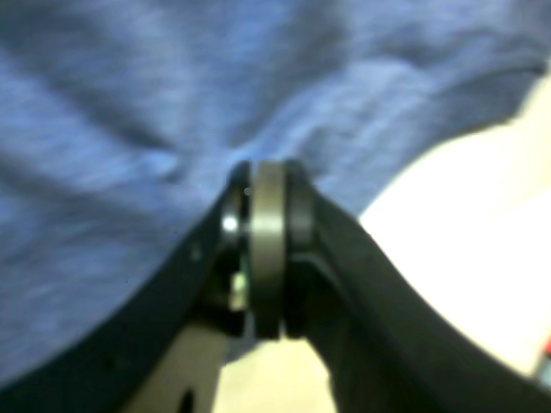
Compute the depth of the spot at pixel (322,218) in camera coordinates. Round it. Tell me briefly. The camera is 0.09m from the spot at pixel (322,218).
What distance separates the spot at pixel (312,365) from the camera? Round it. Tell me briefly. Depth: 0.19m.
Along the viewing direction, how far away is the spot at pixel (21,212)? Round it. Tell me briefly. Depth: 0.13m.
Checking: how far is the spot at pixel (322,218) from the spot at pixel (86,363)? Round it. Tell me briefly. About 0.05m apart.
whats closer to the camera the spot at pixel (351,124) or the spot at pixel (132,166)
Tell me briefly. Pretty sure it's the spot at pixel (132,166).
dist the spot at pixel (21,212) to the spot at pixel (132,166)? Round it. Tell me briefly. It's about 0.03m.
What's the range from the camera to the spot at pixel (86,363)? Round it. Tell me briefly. Estimated at 0.06m.
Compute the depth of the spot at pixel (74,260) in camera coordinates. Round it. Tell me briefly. It's roughly 0.14m from the lens.
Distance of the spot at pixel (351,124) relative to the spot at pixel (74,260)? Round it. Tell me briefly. ~0.11m
